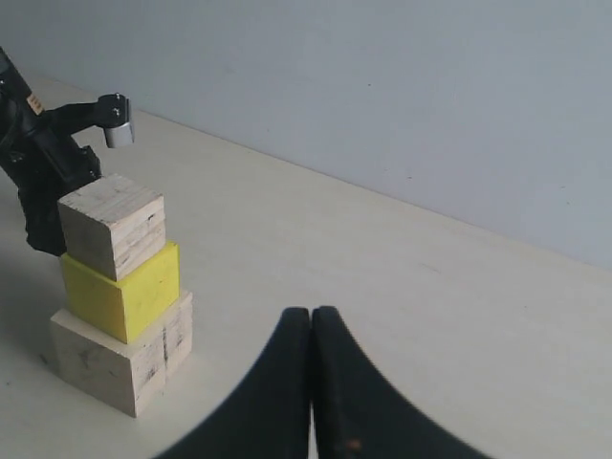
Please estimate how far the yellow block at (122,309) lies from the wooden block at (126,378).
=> approx. 0.066 m
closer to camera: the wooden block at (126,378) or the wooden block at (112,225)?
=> the wooden block at (112,225)
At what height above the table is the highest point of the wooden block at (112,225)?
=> approx. 0.186 m
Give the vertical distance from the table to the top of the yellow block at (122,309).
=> approx. 0.135 m
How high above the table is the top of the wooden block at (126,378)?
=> approx. 0.077 m
